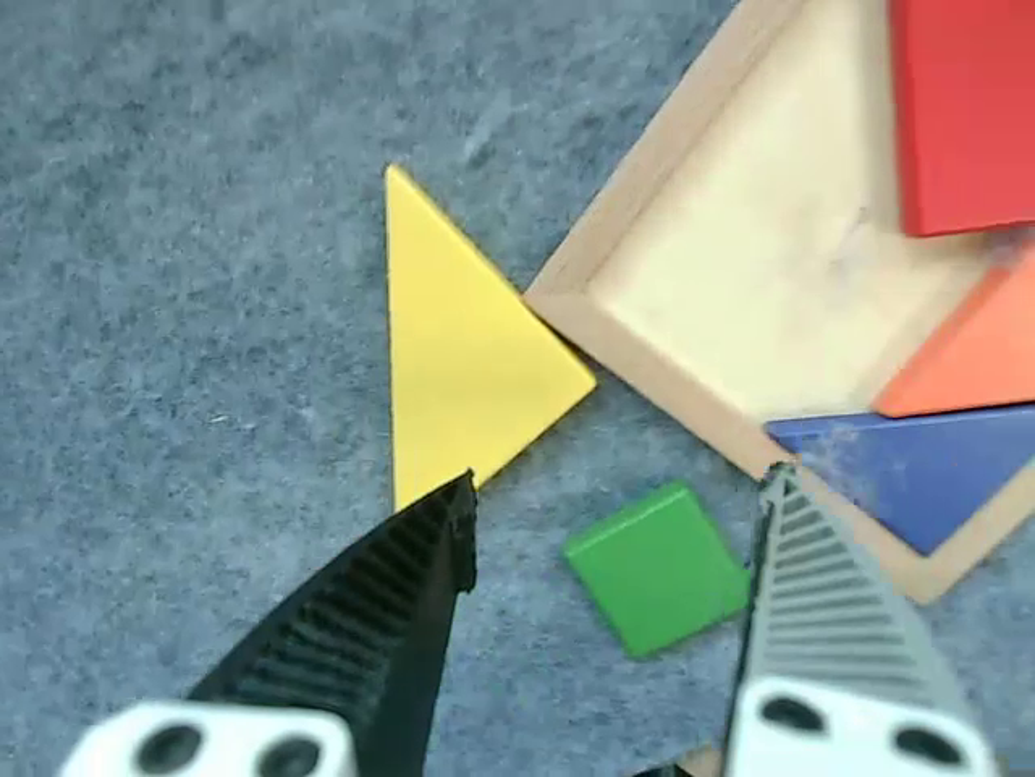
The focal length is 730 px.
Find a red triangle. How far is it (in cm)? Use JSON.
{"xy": [975, 363], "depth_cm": 15.6}
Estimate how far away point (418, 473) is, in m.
0.178
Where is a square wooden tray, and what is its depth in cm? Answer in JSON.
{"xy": [738, 274], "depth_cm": 16.4}
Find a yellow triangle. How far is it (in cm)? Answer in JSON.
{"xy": [482, 379], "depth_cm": 17.1}
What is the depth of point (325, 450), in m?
0.189
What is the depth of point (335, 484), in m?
0.191
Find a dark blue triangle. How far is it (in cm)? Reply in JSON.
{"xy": [922, 473], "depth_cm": 16.2}
